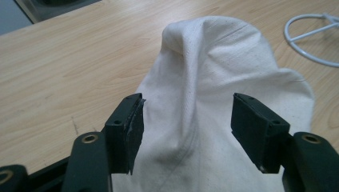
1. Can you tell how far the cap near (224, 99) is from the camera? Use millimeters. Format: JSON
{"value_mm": 180}
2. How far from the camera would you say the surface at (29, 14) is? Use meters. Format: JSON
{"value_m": 1.129}
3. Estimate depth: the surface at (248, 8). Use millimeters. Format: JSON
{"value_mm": 358}
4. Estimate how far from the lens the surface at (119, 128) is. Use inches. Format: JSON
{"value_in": 2.7}
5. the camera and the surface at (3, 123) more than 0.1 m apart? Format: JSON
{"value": true}
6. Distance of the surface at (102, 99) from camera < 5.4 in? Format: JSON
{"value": false}
